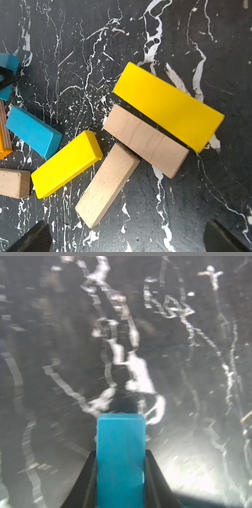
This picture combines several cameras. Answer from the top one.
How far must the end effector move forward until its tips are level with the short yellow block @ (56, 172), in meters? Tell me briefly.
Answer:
0.080 metres.
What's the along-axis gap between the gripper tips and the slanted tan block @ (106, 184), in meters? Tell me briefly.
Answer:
0.054 metres ahead.
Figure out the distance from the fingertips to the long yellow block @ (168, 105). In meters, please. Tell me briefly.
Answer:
0.086 metres in a straight line.
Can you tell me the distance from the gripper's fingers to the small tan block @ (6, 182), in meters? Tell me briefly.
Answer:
Around 0.202 metres to the small tan block @ (6, 182).
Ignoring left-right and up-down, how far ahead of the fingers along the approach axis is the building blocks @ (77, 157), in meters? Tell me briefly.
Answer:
About 0.078 metres.
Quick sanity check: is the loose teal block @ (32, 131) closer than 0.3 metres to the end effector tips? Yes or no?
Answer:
yes
